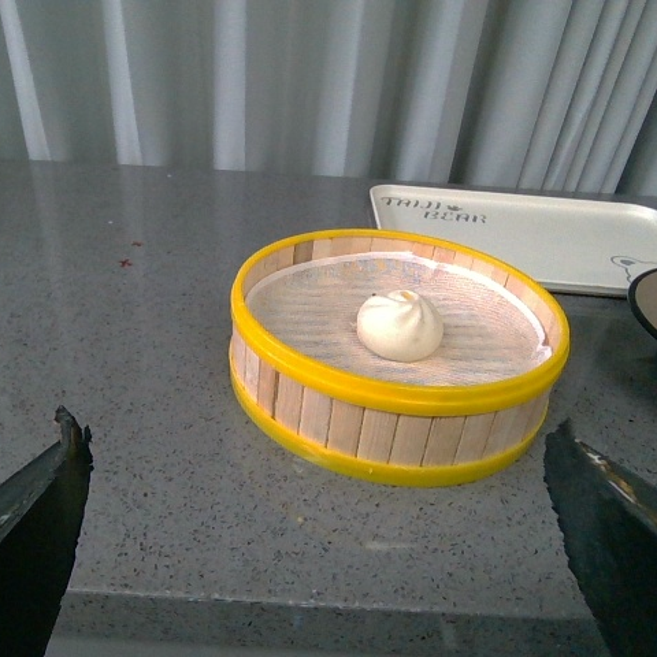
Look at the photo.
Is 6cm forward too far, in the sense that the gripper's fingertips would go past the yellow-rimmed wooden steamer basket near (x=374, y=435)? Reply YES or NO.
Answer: NO.
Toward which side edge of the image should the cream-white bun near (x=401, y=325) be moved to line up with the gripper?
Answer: Left.
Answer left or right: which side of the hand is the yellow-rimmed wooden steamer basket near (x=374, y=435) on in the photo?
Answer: Right.
